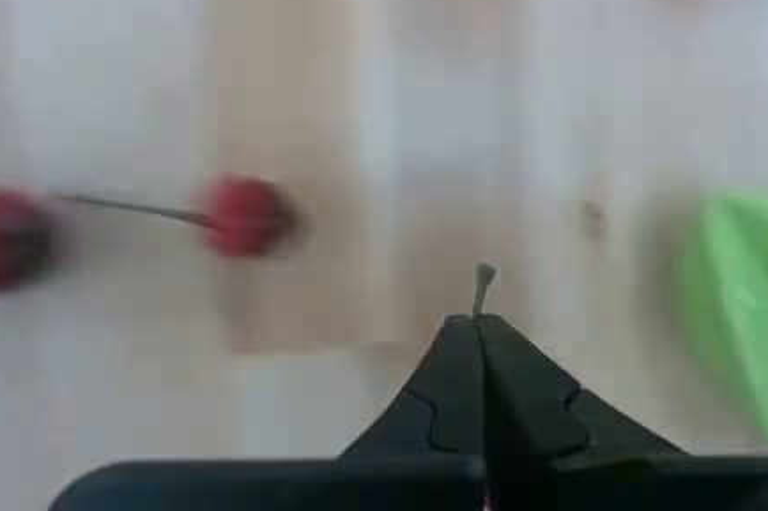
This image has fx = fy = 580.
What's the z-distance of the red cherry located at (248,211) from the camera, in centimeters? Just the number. 13
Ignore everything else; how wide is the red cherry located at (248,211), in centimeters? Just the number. 2
